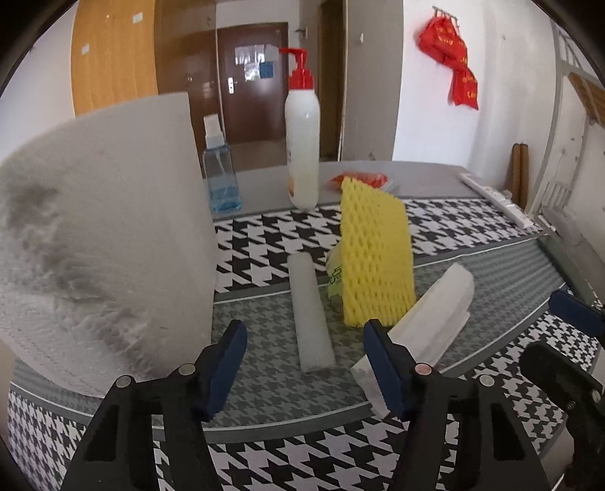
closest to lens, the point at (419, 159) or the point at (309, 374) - the point at (309, 374)
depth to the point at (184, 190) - 13.7 cm
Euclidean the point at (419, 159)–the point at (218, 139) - 139.7 cm
